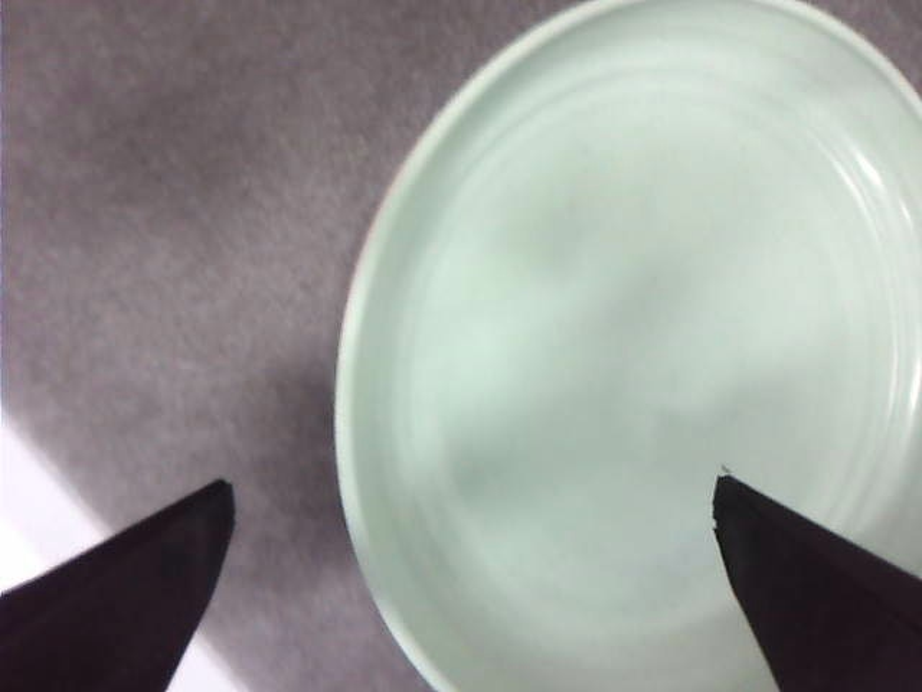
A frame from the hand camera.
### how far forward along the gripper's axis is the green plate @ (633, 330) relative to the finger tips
The green plate @ (633, 330) lies ahead of the gripper tips, along the gripper axis, by 8.5 cm.

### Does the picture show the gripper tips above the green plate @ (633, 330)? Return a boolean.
False.

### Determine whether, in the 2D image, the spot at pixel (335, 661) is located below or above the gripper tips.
The spot at pixel (335, 661) appears below the gripper tips in the 2D image.

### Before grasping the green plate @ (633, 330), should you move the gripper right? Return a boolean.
true

